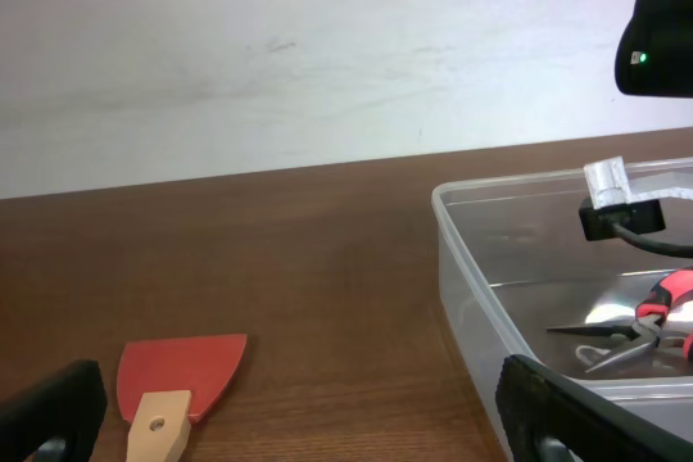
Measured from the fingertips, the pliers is 29.9 cm away.
